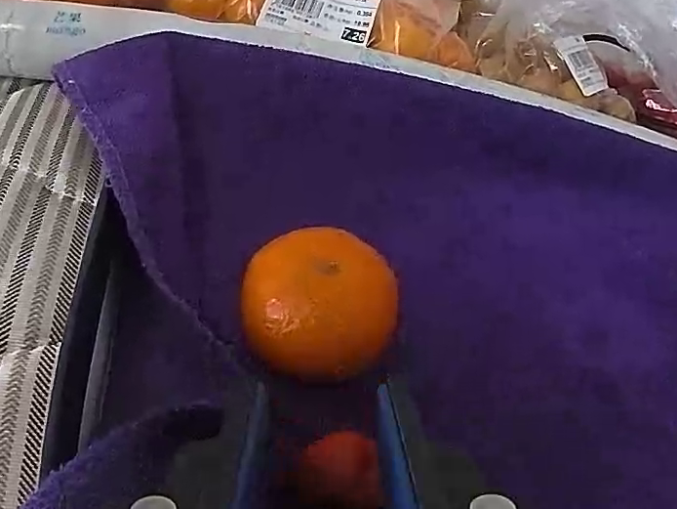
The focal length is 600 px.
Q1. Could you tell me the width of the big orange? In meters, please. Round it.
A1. 0.04 m

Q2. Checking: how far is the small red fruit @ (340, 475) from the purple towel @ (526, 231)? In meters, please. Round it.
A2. Around 0.14 m.

